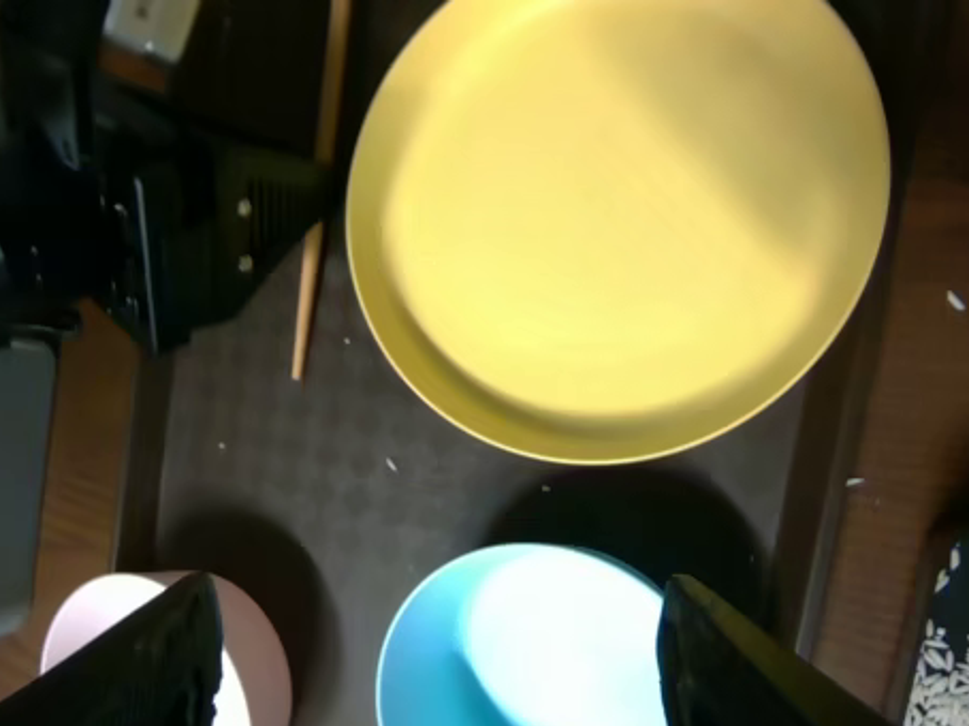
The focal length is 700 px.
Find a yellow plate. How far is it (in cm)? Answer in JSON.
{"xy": [620, 182], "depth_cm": 25.2}
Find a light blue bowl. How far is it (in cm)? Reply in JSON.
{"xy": [519, 673], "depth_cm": 27.0}
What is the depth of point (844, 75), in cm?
21.3
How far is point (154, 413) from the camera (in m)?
0.34
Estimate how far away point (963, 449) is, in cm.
21.6
